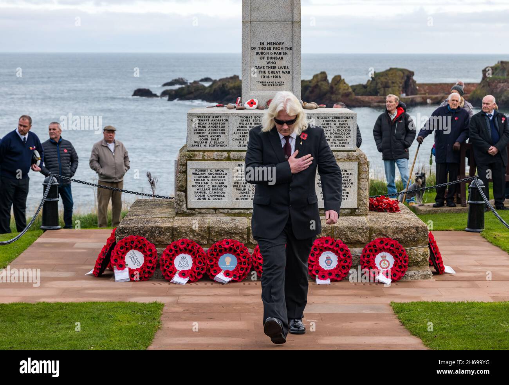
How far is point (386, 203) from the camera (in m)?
9.719
